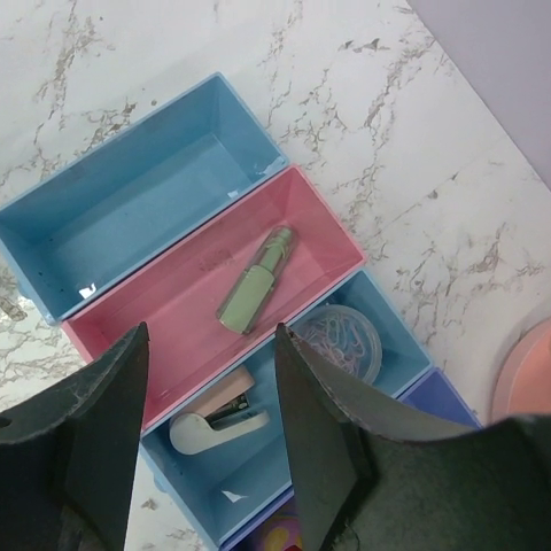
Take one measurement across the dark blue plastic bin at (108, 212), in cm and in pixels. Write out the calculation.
Real size: about 16.6 cm
Opposite edges: (15, 273), (258, 122)
Size in pixels = sqrt((258 - 15)^2 + (273 - 122)^2) = 286 px
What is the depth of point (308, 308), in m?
0.261
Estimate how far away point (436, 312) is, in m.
0.346
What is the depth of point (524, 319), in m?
0.353
